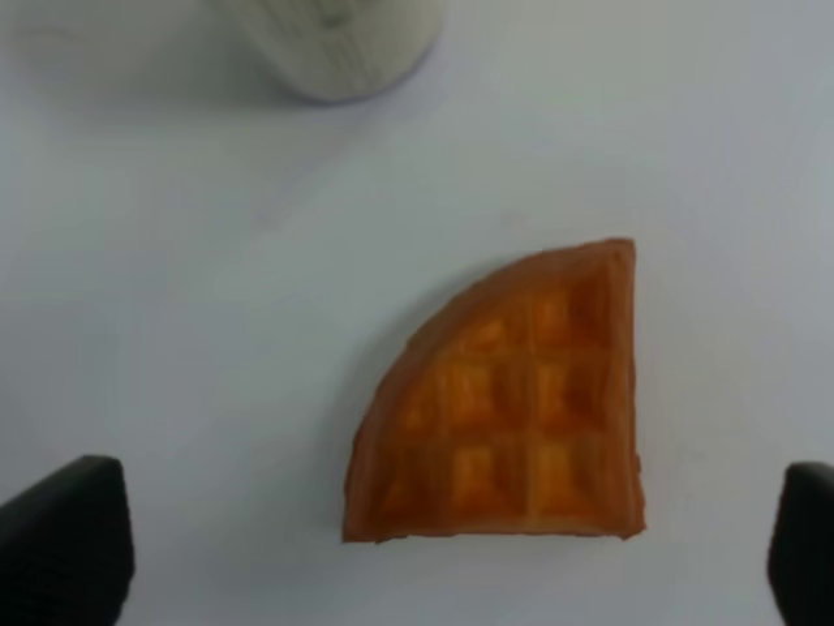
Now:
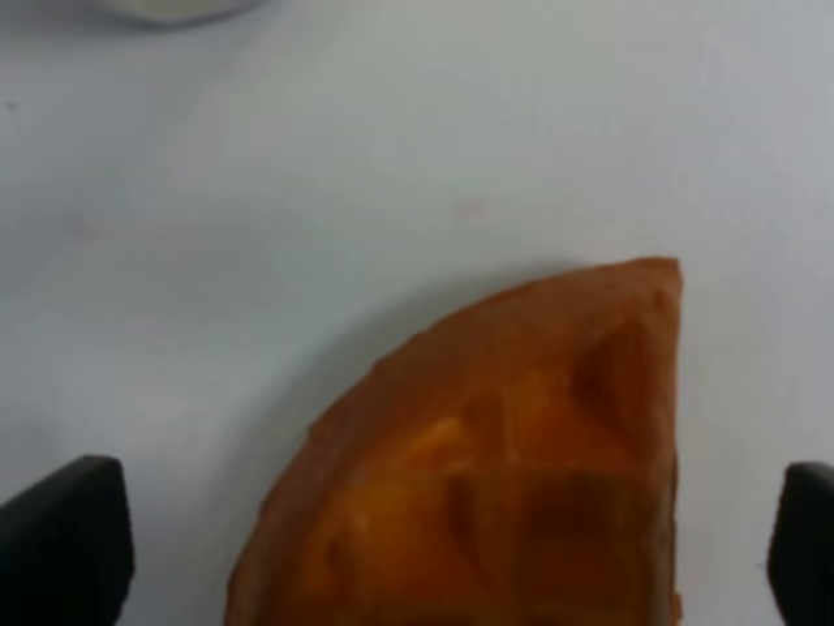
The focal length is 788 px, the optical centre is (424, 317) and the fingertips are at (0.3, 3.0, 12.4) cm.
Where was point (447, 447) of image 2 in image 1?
[494, 341]
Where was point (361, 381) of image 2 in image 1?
[442, 309]
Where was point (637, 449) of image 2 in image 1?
[605, 342]
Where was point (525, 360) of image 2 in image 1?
[540, 287]
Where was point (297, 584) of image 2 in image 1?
[405, 420]
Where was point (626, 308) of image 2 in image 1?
[598, 260]
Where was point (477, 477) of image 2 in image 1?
[510, 359]
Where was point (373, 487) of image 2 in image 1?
[450, 361]
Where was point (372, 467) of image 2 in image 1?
[450, 349]
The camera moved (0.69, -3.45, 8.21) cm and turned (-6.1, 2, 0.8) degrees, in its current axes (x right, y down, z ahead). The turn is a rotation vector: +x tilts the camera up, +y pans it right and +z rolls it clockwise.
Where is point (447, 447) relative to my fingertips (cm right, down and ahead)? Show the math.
Same point in image 1: (494, 341)
Lens distortion: small
With the camera's turn undone = (494, 341) rotated by (6.1, -2, -0.8) degrees = (466, 256)
Shift in y = 256 − 447 = -191 px
Pixels from centre = 256 − 317 = -61 px
Depth = (focal length × move down − pixels from centre × move ahead) / shift = (788 × (-3.45) − (-61) × 8.21) / (-191) = (-2718.6 − (-500.81)) / (-191) = -2217.79 / (-191) = 11.6 cm
Right of the camera = (x − centre x) × depth / focal length = (447 − 424) × 11.6 / 788 = 0.3 cm
Down from the camera = (y − centre y) × depth / focal length = (447 − 317) × 11.6 / 788 = 1.9 cm
Offset = (right, down, depth) − fingertips = (0.3, 1.9, 11.6) − (0.3, 3.0, 12.4) = (0.0, -1.1, -0.8) cm
Would the fingertips close on that exact spot? maybe
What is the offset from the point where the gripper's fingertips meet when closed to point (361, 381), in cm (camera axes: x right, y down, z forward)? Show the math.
Same point in image 1: (442, 309)
Lens distortion: small
With the camera's turn undone = (442, 309) rotated by (6.1, -2, -0.8) degrees = (414, 225)
Shift in y = 225 − 381 = -156 px
Pixels from centre = 225 − 317 = -92 px
Depth = (focal length × move down − pixels from centre × move ahead) / shift = (788 × (-3.45) − (-92) × 8.21) / (-156) = (-2718.6 − (-755.32)) / (-156) = -1963.28 / (-156) = 12.6 cm
Right of the camera = (x − centre x) × depth / focal length = (361 − 424) × 12.6 / 788 = -1.0 cm
Down from the camera = (y − centre y) × depth / focal length = (381 − 317) × 12.6 / 788 = 1.0 cm
Offset = (right, down, depth) − fingertips = (-1.0, 1.0, 12.6) − (0.3, 3.0, 12.4) = (-1.3, -2.0, 0.2) cm
Would the fingertips close on that exact spot? maybe
